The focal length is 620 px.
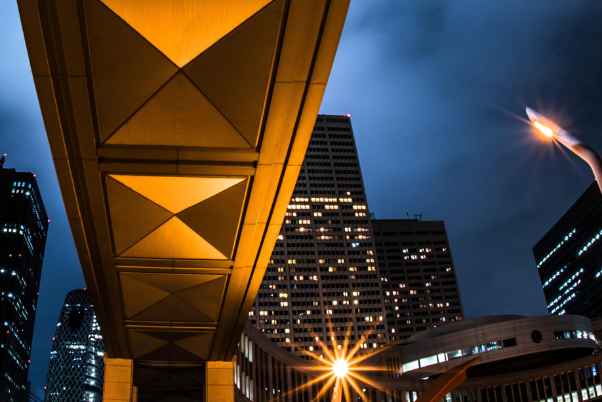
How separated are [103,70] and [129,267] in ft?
31.5

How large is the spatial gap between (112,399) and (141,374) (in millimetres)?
2163

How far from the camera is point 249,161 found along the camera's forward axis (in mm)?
13355

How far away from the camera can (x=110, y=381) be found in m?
27.2

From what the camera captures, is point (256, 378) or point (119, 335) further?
point (256, 378)

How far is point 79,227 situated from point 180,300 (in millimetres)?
6510

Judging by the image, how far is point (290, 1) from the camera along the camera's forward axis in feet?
30.2

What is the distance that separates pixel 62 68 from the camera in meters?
10.0

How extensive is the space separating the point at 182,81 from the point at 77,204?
5853 mm

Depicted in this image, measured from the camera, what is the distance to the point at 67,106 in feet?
36.2

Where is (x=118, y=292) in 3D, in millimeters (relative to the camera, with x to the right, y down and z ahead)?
(-6352, 3125, 20629)

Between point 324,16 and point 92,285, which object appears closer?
point 324,16

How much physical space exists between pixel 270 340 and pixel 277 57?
199ft

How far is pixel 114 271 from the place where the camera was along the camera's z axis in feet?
61.7

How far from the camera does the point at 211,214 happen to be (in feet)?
50.8

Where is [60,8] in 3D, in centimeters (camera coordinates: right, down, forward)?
(-373, -297, 875)

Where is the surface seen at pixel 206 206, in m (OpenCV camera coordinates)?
(-2.41, 0.12, 15.07)

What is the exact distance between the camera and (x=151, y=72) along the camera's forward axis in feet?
34.0

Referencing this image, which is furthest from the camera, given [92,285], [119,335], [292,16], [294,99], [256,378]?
[256,378]

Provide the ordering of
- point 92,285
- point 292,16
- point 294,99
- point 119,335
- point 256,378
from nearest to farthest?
point 292,16
point 294,99
point 92,285
point 119,335
point 256,378

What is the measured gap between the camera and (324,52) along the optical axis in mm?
10331

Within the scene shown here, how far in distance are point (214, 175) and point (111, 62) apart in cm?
424
